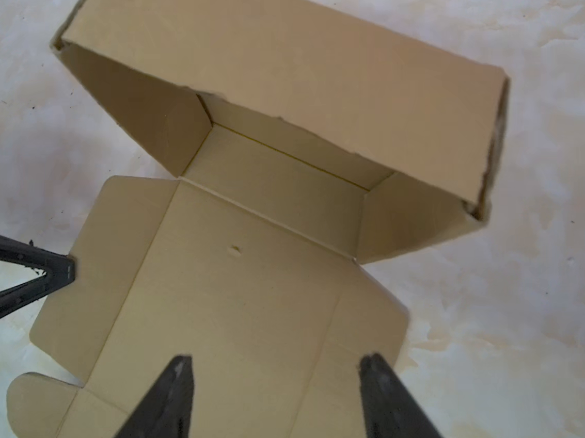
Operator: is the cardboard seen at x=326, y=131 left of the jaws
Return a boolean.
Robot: false
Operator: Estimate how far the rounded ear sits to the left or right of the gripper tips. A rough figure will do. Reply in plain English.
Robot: It's 169mm to the left.
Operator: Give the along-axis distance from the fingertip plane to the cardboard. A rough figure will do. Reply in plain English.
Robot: Approx. 48mm.
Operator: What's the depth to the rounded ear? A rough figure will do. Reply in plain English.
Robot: Close to 255mm.
